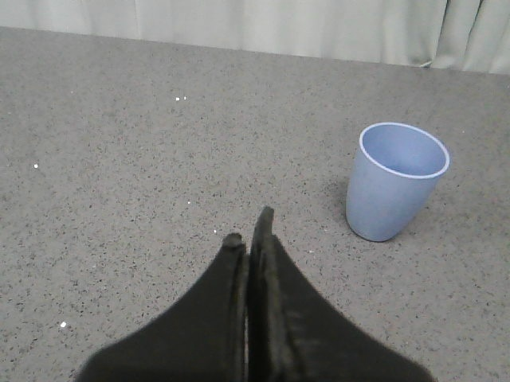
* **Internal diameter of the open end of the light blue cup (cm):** 7.3 centimetres
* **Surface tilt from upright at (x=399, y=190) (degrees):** 4°
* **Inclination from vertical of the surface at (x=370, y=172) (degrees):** 4°
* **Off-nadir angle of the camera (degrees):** 45°
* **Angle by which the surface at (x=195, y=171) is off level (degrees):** 0°
